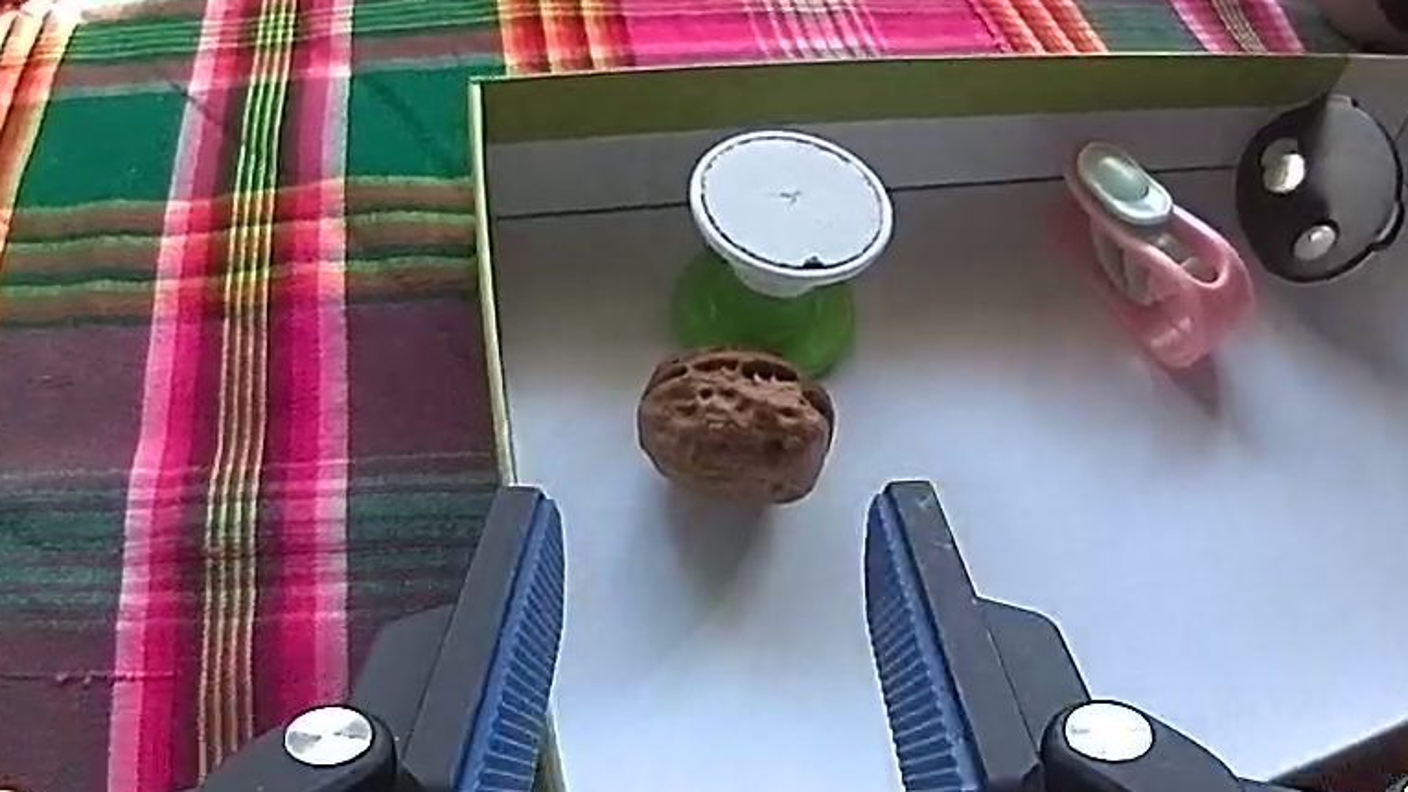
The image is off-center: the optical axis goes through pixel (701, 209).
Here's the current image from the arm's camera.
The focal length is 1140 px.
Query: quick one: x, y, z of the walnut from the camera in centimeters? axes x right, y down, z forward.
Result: (0.2, 2.8, 16.8)
